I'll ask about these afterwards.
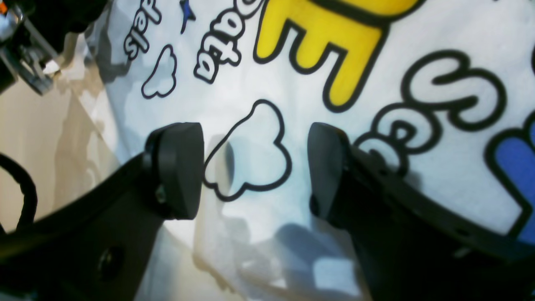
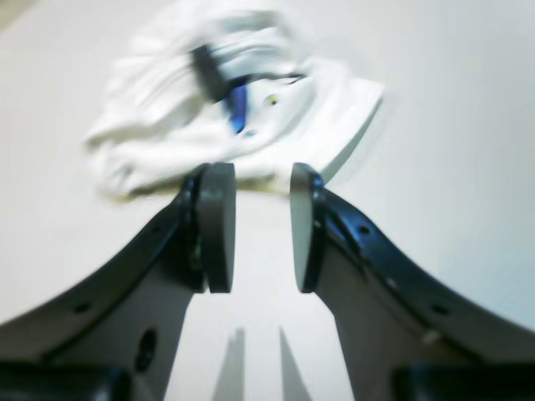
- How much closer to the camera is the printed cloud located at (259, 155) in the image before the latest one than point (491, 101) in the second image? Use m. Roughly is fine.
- 0.15 m
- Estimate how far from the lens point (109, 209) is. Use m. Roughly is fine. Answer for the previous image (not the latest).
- 0.06 m
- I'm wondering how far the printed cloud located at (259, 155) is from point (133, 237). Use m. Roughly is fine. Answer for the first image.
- 0.08 m
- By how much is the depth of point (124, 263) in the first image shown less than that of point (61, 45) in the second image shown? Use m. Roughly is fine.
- 0.32 m
